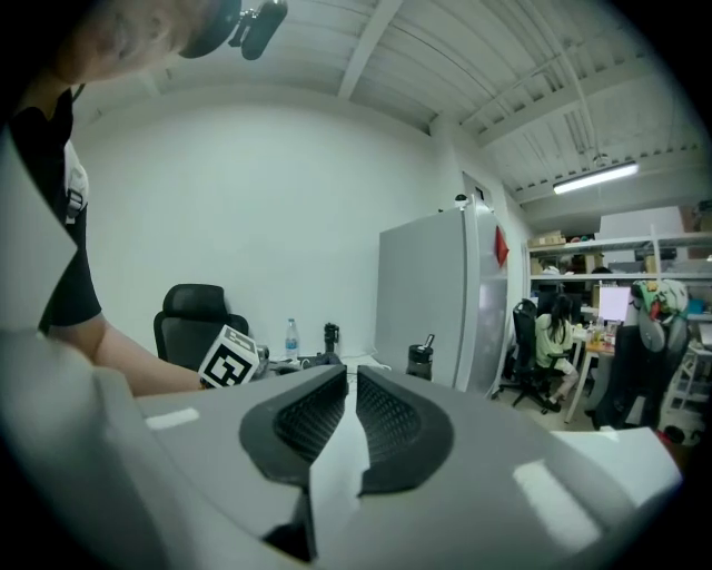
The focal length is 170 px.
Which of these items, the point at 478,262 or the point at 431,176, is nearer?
the point at 478,262

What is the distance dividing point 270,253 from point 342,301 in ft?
1.59

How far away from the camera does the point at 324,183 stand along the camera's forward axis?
942 millimetres

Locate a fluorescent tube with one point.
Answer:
(596, 176)

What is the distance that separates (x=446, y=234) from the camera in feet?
1.93

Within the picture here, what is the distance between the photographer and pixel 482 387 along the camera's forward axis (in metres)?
0.58

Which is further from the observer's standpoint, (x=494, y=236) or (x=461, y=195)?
(x=461, y=195)

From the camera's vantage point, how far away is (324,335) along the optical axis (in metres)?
0.93

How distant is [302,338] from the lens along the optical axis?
2.974ft

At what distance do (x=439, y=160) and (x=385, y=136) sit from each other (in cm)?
54.3

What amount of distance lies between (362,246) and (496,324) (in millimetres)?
834

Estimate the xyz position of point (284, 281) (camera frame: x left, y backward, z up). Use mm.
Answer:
(382, -875, 10)

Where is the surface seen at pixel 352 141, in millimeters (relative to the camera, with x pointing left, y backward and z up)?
(17, -1002, 1017)

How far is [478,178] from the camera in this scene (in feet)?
3.88

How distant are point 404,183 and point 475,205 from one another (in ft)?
2.69

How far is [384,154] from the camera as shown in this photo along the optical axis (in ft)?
3.57

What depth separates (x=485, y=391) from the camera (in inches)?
24.27

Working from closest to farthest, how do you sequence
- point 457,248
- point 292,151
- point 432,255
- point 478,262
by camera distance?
point 478,262 < point 457,248 < point 432,255 < point 292,151
